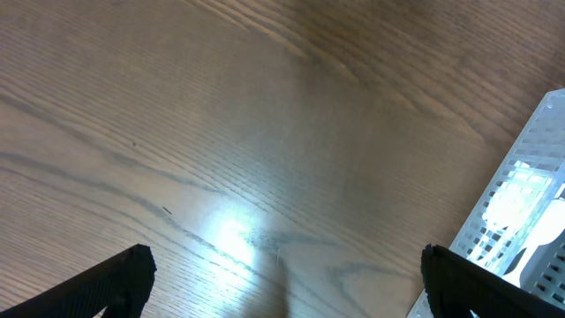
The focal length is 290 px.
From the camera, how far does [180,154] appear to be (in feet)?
1.10

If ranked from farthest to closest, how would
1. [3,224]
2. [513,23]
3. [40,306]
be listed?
[3,224], [513,23], [40,306]

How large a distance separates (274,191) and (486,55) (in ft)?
0.94

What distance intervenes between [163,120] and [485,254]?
0.38 meters

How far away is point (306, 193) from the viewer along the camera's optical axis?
1.112 ft

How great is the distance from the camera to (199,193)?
34.1cm

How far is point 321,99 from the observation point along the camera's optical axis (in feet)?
1.07

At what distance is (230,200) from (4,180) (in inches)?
10.84

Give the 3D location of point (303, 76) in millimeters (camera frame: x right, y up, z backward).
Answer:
(21, 94, -324)

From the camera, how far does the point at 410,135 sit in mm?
329

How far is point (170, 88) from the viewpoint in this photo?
0.33 m

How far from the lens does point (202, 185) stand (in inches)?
13.39

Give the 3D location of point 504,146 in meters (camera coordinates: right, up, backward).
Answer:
(0.254, 0.015, -0.328)

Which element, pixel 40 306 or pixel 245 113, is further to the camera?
pixel 245 113

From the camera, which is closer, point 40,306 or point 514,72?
point 40,306

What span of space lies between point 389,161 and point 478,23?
0.18 m

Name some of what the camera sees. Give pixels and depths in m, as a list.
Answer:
- white container (530, 208): 0.319 m

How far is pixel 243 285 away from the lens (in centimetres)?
35.3
